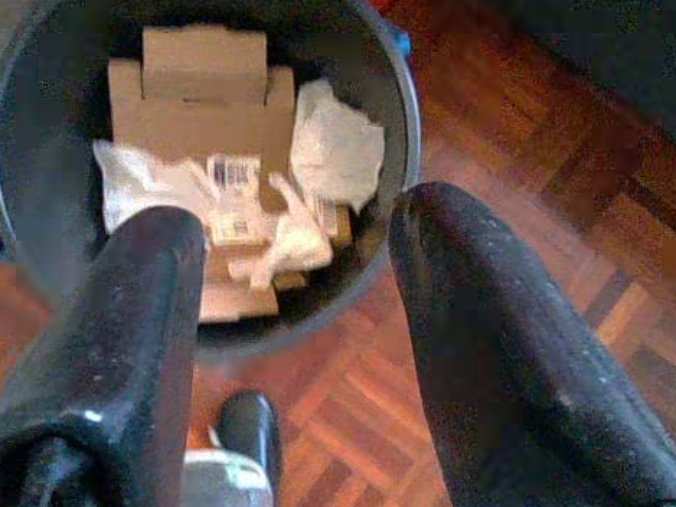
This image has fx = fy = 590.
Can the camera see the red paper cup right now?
no
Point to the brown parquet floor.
x=627, y=319
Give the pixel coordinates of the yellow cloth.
yellow cloth not found
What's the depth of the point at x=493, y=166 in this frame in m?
0.658
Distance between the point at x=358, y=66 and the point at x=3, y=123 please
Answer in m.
0.248
